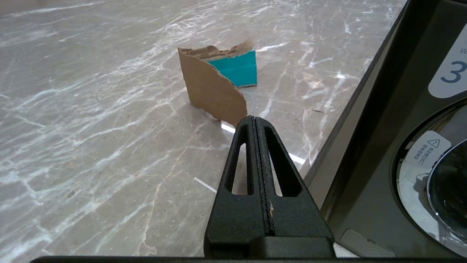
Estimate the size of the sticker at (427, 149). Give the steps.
Physical size ≈ 8.8 cm
Edges: (413, 165), (441, 135)
Size in the image = √((441 - 413)² + (165 - 135)²) = 41 px
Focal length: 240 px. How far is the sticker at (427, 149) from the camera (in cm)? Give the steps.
Distance = focal length × physical size / size in the image = 240 × 8.8 / 41 = 51.5 cm
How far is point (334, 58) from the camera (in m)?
0.236
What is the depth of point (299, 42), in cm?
27.5
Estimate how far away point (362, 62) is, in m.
0.224
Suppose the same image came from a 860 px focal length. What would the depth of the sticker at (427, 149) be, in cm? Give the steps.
Distance = focal length × physical size / size in the image = 860 × 8.8 / 41 = 184.6 cm
